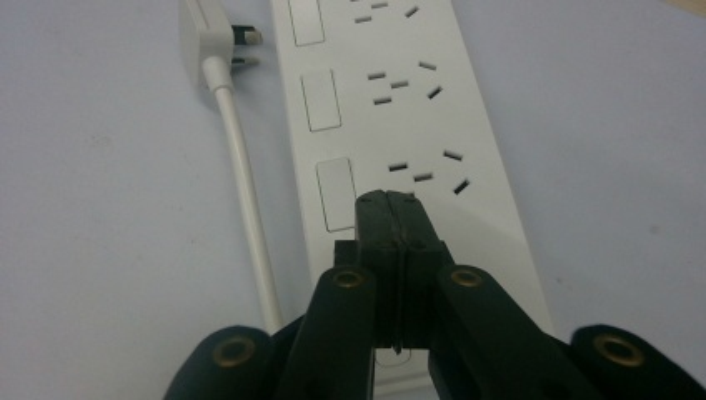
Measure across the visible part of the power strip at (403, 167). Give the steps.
True size ≈ 8.2 cm
Endpoints: (299, 183), (498, 153)
Size in the image = √((498 - 299)² + (183 - 153)²) = 201 px
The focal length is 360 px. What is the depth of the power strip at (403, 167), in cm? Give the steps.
Distance from the camera = focal length × true size / size in the image = 360 × 8.2 / 201 = 14.7 cm
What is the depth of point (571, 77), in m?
0.18
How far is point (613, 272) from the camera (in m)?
0.16
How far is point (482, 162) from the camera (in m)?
0.14
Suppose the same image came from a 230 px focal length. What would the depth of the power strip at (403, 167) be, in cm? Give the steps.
Distance from the camera = focal length × true size / size in the image = 230 × 8.2 / 201 = 9.4 cm
